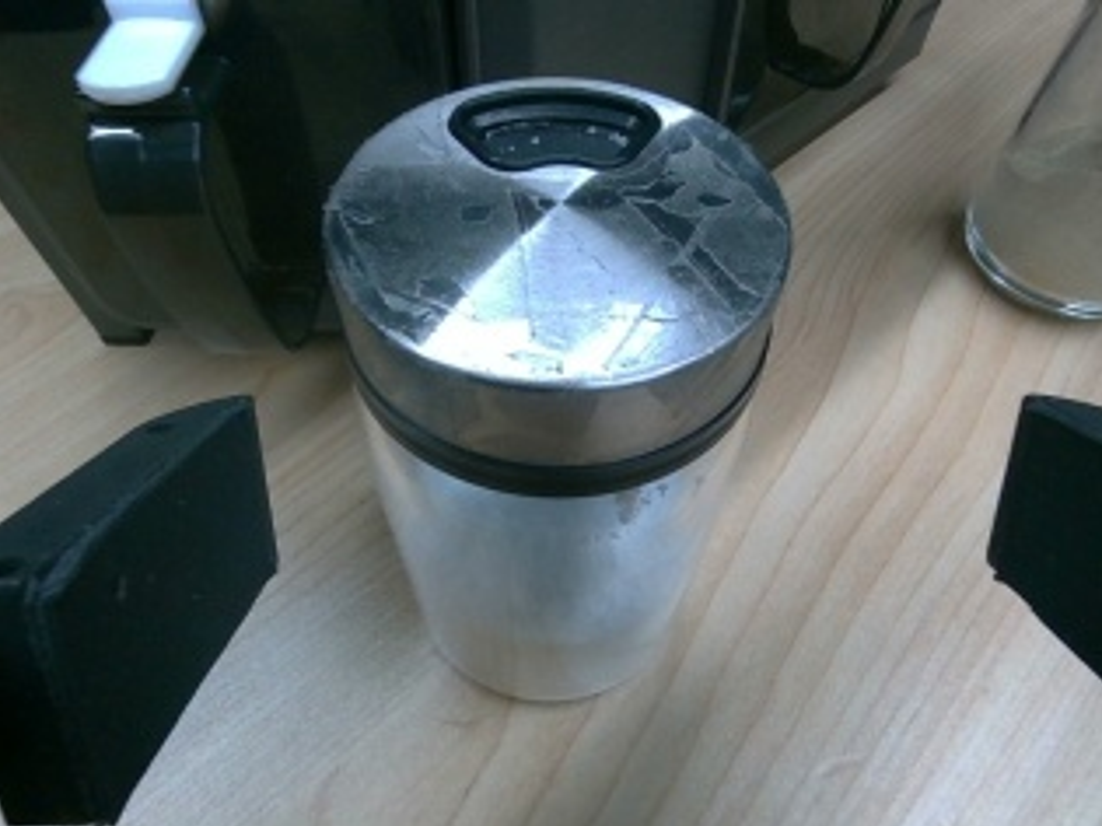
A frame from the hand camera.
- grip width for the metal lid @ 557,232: 5 centimetres
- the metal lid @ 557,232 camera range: 9 centimetres
